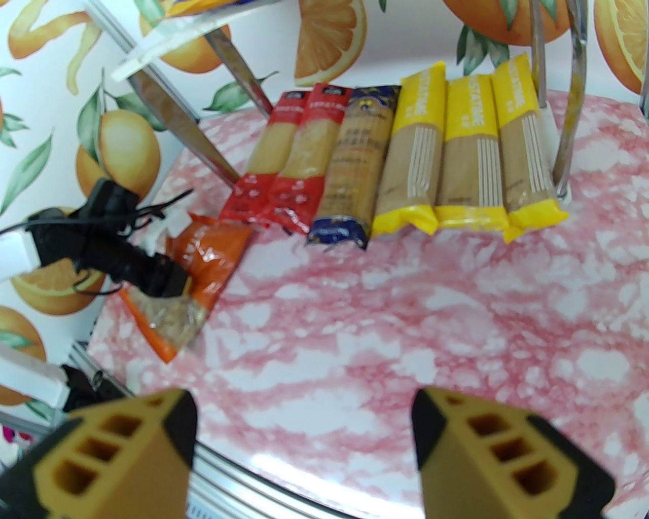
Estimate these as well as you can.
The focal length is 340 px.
Input: Distance, please: fingertips to the red spaghetti pack at (269, 157). Roughly is fine. Reply in plain English.
Output: Something like 45 centimetres.
Input: Please say whether the yellow spaghetti pack at (530, 197) lies to the right of the robot's hand. Reply YES or NO.
Output: YES
Input: From the fingertips, how far forward (along the gripper axis) is the yellow spaghetti pack at (530, 197)? Roughly is fine. Reply in plain English.
Output: Still 21 centimetres.
